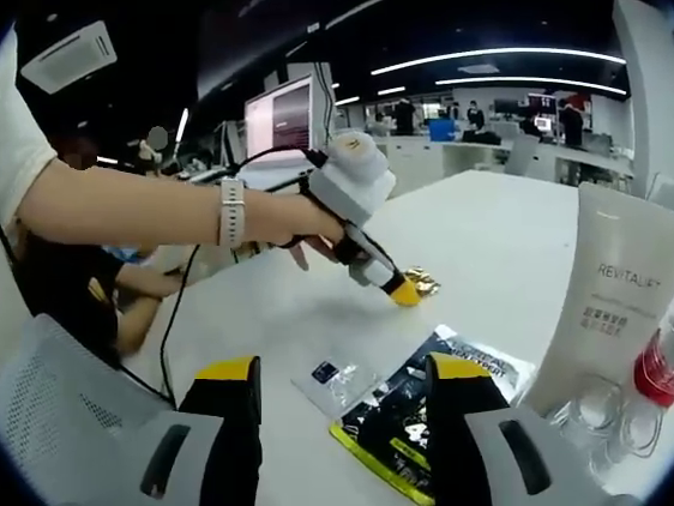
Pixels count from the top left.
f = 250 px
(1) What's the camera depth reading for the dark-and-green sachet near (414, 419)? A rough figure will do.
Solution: I'd say 0.17 meters.
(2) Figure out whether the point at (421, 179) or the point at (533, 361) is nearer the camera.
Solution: The nearer one is the point at (533, 361).
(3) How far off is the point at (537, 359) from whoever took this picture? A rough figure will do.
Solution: Somewhere near 0.18 meters.
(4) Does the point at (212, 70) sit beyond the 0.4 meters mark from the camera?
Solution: Yes
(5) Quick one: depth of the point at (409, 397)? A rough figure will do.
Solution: The depth is 0.19 meters.
